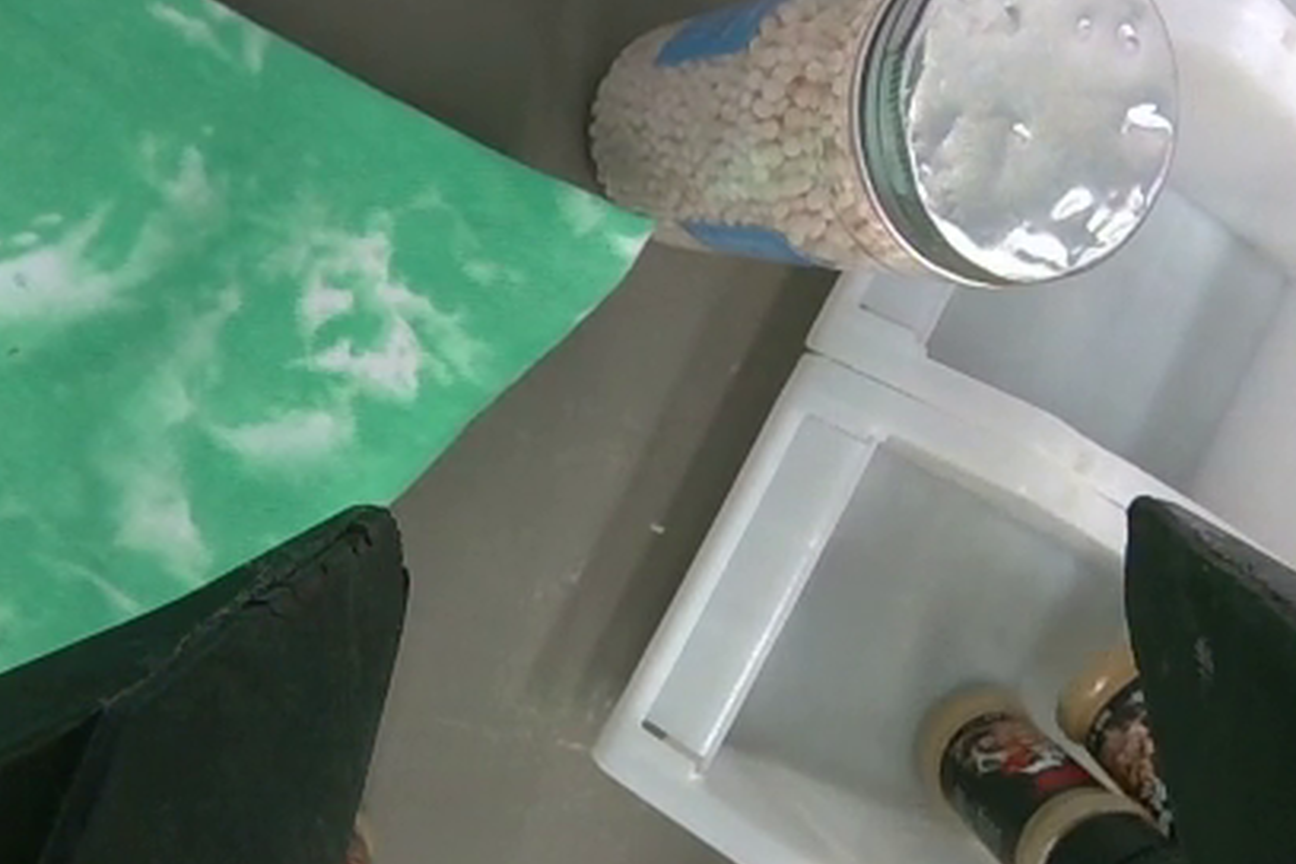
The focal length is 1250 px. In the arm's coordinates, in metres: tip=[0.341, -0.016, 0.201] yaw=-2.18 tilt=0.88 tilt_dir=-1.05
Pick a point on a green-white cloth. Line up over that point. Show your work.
Green-white cloth: pixel (103, 293)
Going straight down, the gripper lands at: (480, 406)
Error right in the picture: about -0.074 m
Error up in the picture: about 0.025 m
Picture right, in the arm's axes = (cos(yaw), sin(yaw)) = (cos(-2.18), sin(-2.18)) = (-0.572, -0.820)
Picture up, in the arm's axes = (-sin(yaw), cos(yaw)) = (0.820, -0.572)
Move = error right * picture right + error up * picture up = -0.074 * (-0.572, -0.820) + 0.025 * (0.820, -0.572) = (0.063, 0.046) m
New position = tip + move = (0.341, -0.016) + (0.063, 0.046) = (0.404, 0.030) m
Distance to move = sqrt(0.063^2 + 0.046^2) = 0.078 m
Lined up already (within 0.02 m)? 0.078 >= 0.02, so no
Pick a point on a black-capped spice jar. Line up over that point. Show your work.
Black-capped spice jar: pixel (1084, 849)
Going straight down, the gripper lands at: (480, 406)
Error right in the picture: about 0.139 m
Error up in the picture: about -0.117 m
Picture right, in the arm's axes = (cos(yaw), sin(yaw)) = (cos(-2.18), sin(-2.18)) = (-0.572, -0.820)
Picture up, in the arm's axes = (-sin(yaw), cos(yaw)) = (0.820, -0.572)
Move = error right * picture right + error up * picture up = 0.139 * (-0.572, -0.820) + (-0.117) * (0.820, -0.572) = (-0.175, -0.047) m
New position = tip + move = (0.341, -0.016) + (-0.175, -0.047) = (0.166, -0.063) m
Distance to move = sqrt((-0.175)^2 + (-0.047)^2) = 0.181 m
Lined up already (within 0.02 m)? 0.181 >= 0.02, so no
